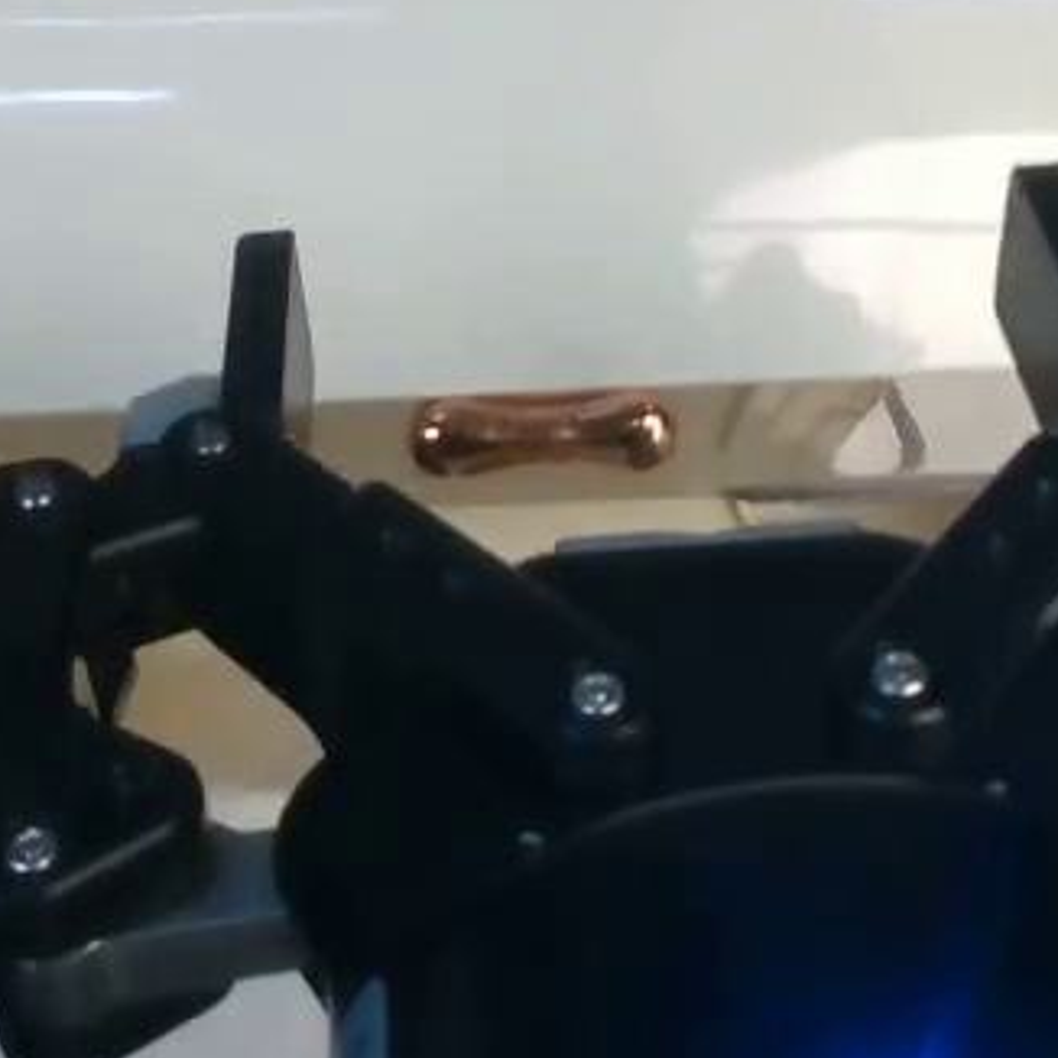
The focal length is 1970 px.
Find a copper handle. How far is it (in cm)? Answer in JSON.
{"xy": [537, 433], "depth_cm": 31.8}
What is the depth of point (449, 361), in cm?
32.2
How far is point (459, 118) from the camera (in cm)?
32.8
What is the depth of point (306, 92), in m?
0.329
